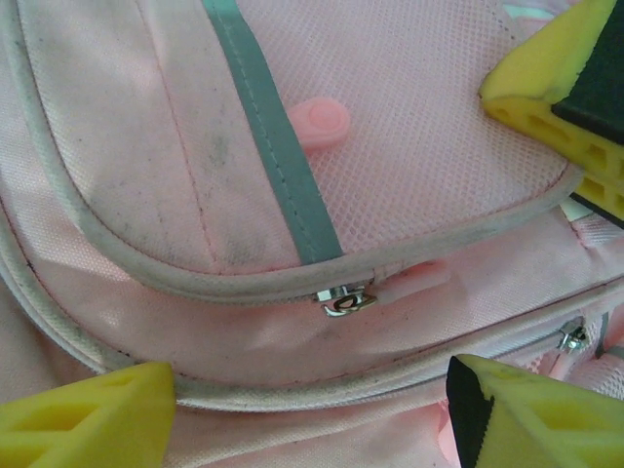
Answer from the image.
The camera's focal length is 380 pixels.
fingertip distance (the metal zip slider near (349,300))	2.2 centimeters
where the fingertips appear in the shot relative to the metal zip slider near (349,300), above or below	below
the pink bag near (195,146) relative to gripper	2.9 centimeters to the left, 5.0 centimeters up, 2.6 centimeters forward
